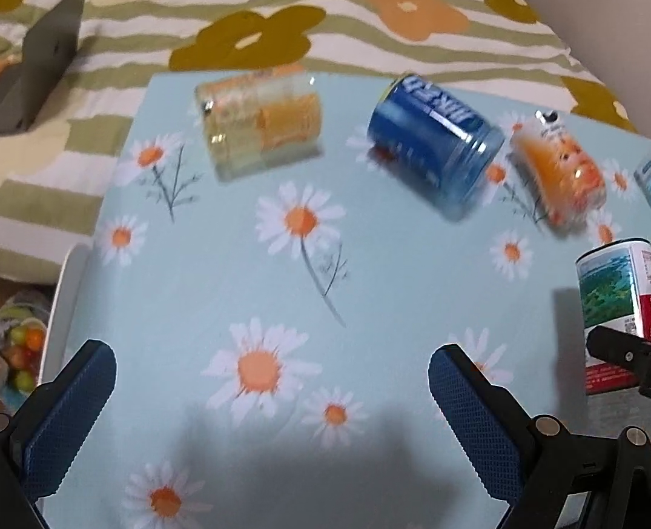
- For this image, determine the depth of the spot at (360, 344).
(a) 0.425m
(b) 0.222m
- (b) 0.222m
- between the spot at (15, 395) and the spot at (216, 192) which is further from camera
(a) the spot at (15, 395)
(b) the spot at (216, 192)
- (a) the spot at (15, 395)
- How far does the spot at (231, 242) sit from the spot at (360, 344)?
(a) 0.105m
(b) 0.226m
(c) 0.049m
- (a) 0.105m
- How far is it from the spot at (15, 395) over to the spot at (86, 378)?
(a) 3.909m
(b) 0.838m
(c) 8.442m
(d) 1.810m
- (b) 0.838m
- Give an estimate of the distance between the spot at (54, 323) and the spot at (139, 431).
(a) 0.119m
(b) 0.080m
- (b) 0.080m
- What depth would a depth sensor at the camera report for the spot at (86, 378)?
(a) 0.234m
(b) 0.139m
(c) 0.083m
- (c) 0.083m
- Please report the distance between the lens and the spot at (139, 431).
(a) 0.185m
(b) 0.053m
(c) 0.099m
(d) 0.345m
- (a) 0.185m
